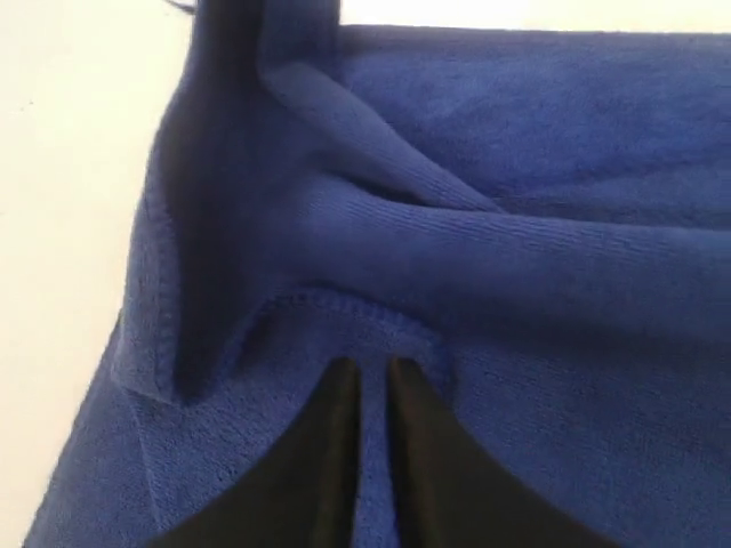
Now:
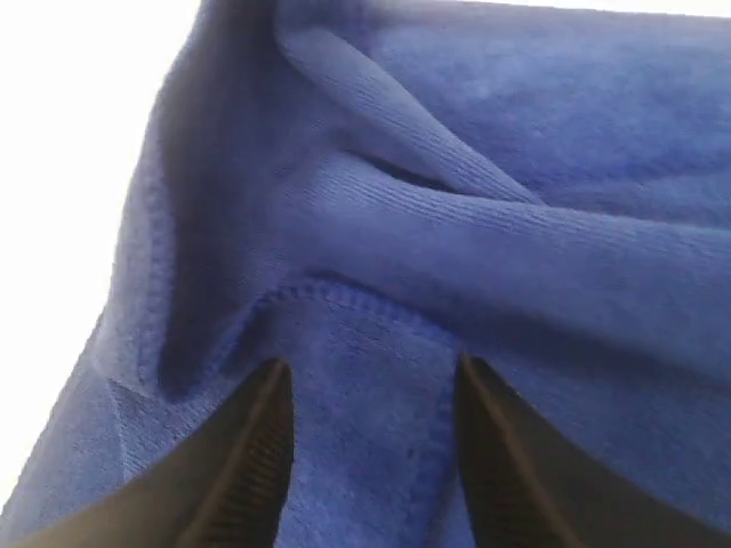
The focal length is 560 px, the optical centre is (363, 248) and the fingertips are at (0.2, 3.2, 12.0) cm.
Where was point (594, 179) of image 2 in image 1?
[547, 184]
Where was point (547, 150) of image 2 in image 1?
[505, 160]
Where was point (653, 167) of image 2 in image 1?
[597, 171]
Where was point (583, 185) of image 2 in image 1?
[537, 190]
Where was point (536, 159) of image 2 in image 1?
[496, 169]
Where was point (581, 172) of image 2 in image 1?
[536, 179]
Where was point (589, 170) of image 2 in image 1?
[542, 176]
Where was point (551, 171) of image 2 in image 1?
[509, 179]
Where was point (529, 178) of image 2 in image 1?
[490, 186]
